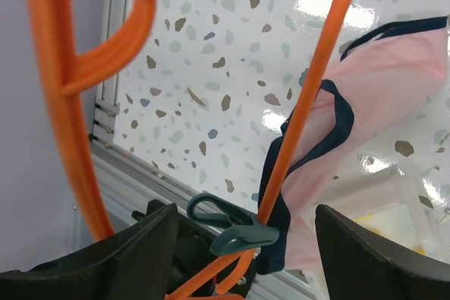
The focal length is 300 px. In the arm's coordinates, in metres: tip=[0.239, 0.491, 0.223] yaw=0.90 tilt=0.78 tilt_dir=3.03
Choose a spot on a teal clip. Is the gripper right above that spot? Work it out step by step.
Teal clip: pixel (243, 234)
Where the gripper would land: (246, 212)
Offset right in the picture ≈ 0.006 m
Offset up in the picture ≈ -0.006 m
Picture right, in the arm's axes = (cos(yaw), sin(yaw)) = (cos(0.90), sin(0.90)) = (0.622, 0.783)
Picture up, in the arm's axes = (-sin(yaw), cos(yaw)) = (-0.783, 0.622)
Move = offset right × picture right + offset up × picture up = 0.006 × (0.622, 0.783) + (-0.006) × (-0.783, 0.622) = (0.008, 0.001) m
New position = tip + move = (0.239, 0.491) + (0.008, 0.001) = (0.247, 0.492) m
Length of the move = √(0.008² + 0.001²) = 0.008 m
Lined up (within 0.02 m)? 0.008 < 0.02, so yes
